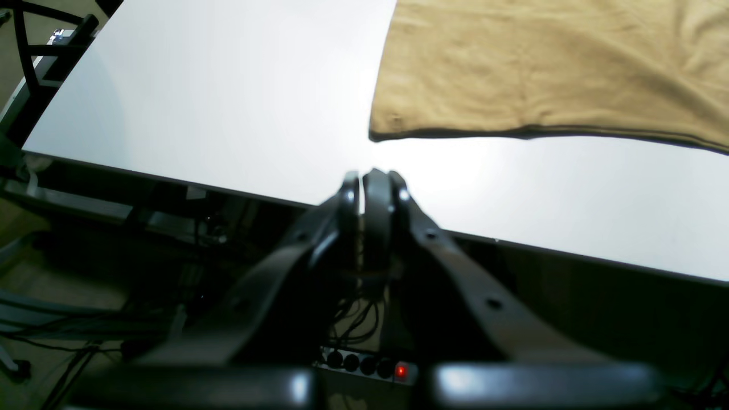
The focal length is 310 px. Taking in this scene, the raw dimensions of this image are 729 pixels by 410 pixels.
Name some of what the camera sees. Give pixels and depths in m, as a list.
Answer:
- table (216, 107): 0.236 m

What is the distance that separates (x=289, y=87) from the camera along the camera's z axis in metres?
0.24

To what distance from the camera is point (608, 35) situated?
23.8cm

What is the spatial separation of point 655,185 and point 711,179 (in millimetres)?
38

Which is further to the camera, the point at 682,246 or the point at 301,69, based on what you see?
the point at 301,69

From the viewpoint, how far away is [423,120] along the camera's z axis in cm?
21.4

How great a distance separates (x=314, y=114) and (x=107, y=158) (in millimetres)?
154

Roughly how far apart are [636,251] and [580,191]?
4.5 cm

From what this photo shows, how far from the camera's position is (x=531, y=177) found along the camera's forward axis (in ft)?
0.65

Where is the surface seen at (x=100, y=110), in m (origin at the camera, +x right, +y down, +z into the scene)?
(-0.215, -0.078, 0.243)

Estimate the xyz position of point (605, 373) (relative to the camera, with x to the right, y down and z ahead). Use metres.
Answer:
(0.030, 0.021, 0.039)

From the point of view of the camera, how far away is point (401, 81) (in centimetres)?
23.0

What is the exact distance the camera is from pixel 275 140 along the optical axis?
8.68 inches

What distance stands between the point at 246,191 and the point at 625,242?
0.778 ft

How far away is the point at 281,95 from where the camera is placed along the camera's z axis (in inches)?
9.32

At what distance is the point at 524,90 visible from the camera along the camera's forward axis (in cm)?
22.1
